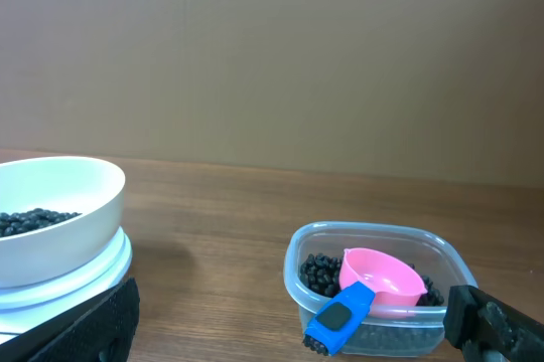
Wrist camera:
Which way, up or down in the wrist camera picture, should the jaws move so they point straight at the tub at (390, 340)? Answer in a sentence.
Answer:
Go down to aim at the tub at (390, 340).
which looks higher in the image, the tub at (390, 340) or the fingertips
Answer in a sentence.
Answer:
In the image, the fingertips appear higher than the tub at (390, 340).
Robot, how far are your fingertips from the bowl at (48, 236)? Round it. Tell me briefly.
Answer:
10 inches.
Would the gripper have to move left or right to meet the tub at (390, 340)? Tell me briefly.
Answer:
Right!
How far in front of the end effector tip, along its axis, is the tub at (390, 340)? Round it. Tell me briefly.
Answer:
The tub at (390, 340): 4 inches.
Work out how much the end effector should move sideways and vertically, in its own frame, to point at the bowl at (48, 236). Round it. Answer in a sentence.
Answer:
Move the gripper 8 inches left and 3 inches down.
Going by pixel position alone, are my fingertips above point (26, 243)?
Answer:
No.
